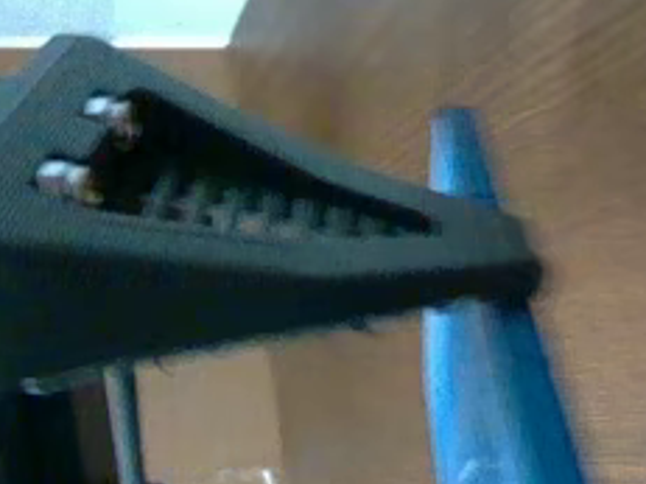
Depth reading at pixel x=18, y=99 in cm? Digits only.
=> 12.5
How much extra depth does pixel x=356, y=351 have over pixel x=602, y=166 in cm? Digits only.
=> 30.4
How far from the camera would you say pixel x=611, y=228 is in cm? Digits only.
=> 31.9
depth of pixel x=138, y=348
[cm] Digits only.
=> 10.9
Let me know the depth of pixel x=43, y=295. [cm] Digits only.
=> 10.3
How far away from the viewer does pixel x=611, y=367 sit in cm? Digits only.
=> 32.6
